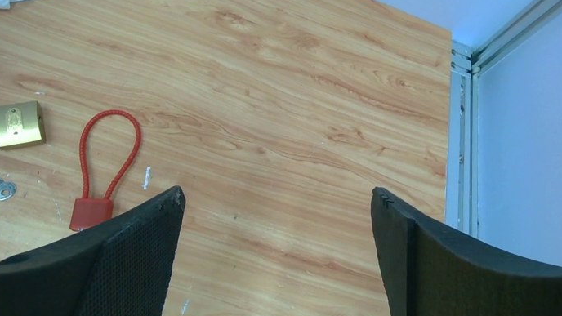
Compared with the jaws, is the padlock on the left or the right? Left.
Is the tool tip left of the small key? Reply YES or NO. NO.
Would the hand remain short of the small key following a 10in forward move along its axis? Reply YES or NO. NO.
